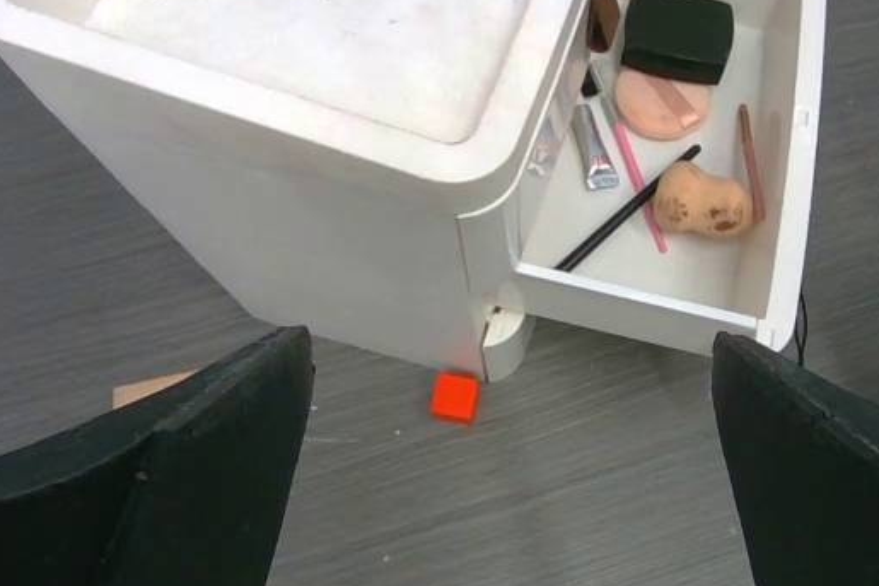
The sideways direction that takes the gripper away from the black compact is left.
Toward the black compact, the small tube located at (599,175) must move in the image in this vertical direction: up.
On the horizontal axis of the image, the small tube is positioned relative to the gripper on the right.
